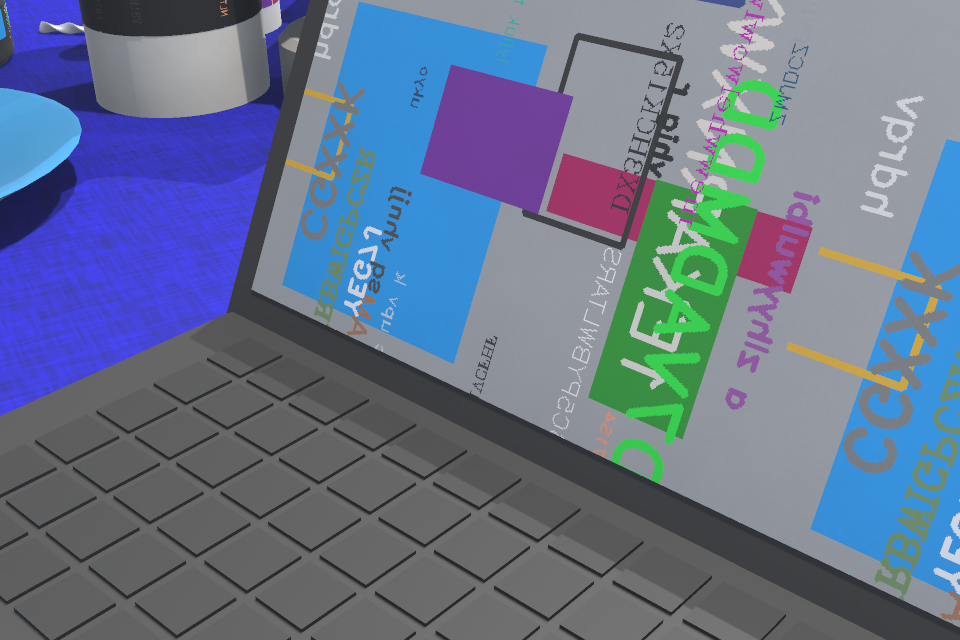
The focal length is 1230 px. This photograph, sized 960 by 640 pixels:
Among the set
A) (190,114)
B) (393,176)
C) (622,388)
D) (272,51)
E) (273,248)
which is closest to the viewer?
(622,388)

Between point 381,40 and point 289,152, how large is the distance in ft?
0.157

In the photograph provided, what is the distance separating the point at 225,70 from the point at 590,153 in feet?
1.082

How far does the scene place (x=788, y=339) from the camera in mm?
279

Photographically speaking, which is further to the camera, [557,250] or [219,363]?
[219,363]

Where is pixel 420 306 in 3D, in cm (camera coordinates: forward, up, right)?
(34.7, 0.4, -1.7)

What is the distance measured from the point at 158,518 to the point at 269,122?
1.050 ft

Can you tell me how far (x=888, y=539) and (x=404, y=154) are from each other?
17.1 centimetres

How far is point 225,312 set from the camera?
1.384 feet

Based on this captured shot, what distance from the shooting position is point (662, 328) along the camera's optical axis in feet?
0.981

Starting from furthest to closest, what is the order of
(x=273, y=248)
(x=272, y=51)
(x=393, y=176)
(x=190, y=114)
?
(x=272, y=51) > (x=190, y=114) > (x=273, y=248) > (x=393, y=176)

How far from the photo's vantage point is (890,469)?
263 millimetres

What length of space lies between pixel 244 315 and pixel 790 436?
0.188m

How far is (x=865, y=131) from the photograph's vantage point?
271 mm

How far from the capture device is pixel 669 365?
0.976 feet

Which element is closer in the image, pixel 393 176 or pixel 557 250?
pixel 557 250

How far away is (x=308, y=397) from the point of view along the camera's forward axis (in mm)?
349

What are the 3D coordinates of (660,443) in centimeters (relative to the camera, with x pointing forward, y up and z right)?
(29.8, -3.0, 4.4)

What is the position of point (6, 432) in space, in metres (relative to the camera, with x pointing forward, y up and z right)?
(0.338, -0.031, -0.130)

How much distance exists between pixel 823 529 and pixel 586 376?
0.232 feet

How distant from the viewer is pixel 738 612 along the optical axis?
269 mm

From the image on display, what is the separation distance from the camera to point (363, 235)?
0.362 m

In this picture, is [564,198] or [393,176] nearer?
[564,198]
